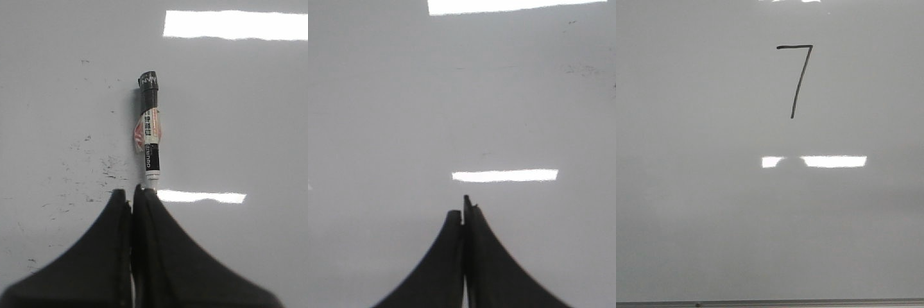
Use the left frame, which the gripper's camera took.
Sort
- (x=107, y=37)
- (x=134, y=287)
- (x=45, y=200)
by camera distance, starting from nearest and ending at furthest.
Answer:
(x=134, y=287), (x=45, y=200), (x=107, y=37)

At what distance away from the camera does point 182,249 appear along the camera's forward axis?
7.9 centimetres

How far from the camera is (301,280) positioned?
0.34 m

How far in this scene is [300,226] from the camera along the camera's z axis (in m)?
0.35

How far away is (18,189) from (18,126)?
0.227 ft

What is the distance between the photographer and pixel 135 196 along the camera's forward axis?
12.8 cm

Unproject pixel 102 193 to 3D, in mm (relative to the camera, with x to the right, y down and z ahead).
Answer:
(-55, 41, 335)

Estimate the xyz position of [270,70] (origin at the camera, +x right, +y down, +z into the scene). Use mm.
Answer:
(137, -98, 377)

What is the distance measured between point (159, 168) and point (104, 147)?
2.62 inches

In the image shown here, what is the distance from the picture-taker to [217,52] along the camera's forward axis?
0.38 metres

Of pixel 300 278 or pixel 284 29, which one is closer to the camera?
pixel 300 278

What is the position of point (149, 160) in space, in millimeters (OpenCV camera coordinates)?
(-5, 6, 323)

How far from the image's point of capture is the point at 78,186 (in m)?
0.33

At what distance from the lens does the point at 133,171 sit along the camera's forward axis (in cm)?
34.2

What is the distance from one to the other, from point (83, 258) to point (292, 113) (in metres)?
0.35

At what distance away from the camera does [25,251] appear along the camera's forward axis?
0.32 metres

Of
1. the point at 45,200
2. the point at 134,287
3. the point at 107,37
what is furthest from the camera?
the point at 107,37

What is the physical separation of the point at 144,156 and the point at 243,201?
0.12 meters

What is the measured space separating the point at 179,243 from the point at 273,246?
0.30 metres

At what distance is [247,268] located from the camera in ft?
1.11

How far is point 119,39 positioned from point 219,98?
0.14 metres

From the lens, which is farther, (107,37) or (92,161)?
(107,37)
